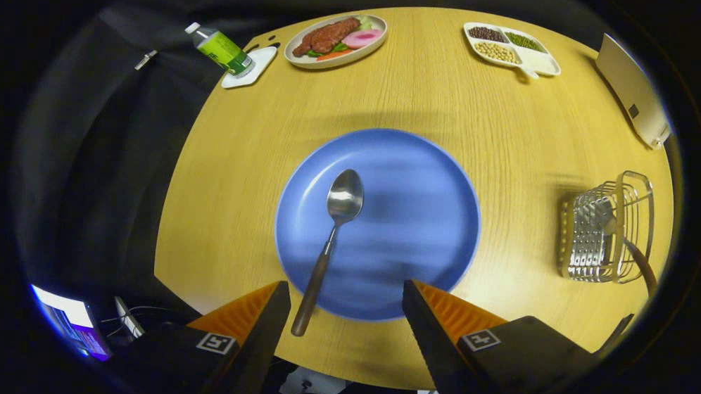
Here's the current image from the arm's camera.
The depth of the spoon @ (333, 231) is 233mm.
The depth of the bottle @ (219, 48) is 313mm.
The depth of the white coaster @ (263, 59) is 411mm.
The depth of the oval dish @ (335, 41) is 324mm.
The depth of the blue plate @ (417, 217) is 216mm.
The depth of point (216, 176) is 337mm.
